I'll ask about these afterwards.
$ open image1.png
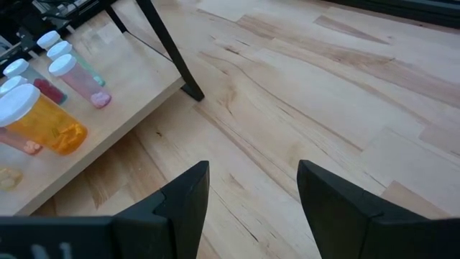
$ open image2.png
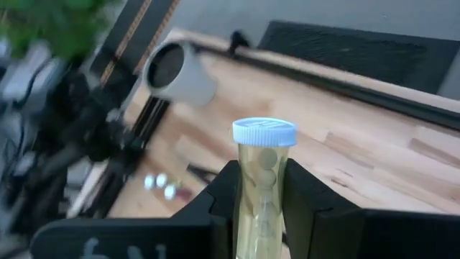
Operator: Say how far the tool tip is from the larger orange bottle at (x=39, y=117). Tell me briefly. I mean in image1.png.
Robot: Something like 21cm.
